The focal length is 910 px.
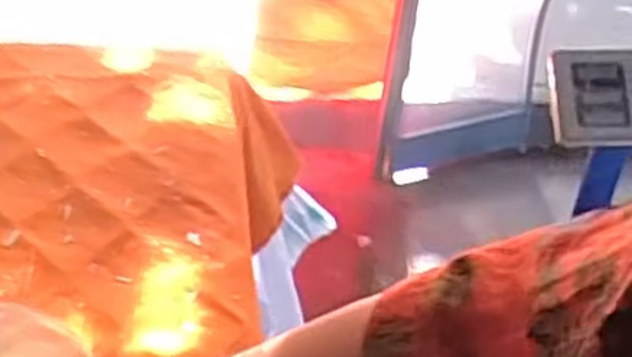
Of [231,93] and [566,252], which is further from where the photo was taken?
[231,93]

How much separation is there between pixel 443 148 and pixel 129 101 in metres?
1.353

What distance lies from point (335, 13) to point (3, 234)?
1.351m

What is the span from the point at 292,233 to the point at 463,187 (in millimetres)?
1118

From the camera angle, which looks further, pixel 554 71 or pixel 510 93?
pixel 510 93

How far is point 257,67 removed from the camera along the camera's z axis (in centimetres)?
216.9

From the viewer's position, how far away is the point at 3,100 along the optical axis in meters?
1.031

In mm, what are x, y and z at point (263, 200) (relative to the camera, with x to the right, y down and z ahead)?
(-68, 28, 1186)

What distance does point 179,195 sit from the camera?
3.055 ft

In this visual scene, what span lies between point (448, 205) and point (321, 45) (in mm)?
512

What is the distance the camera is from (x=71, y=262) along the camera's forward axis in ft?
2.755

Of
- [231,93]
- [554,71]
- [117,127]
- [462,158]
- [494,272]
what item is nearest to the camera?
[494,272]

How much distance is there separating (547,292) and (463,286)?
0.069 meters

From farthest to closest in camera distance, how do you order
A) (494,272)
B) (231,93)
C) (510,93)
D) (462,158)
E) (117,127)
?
(510,93) → (462,158) → (231,93) → (117,127) → (494,272)

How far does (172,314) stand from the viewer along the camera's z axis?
2.633ft

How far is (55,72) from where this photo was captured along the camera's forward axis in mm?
1090

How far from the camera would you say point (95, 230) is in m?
0.875

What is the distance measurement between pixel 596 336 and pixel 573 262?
0.068m

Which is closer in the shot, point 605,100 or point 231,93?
point 231,93

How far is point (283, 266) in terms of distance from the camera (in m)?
1.276

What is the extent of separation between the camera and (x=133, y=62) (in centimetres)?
113.2

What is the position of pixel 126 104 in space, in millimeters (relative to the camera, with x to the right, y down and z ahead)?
(-220, -85, 1047)

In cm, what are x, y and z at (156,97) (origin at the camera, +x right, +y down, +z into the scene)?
(-18.8, -9.5, 106.4)
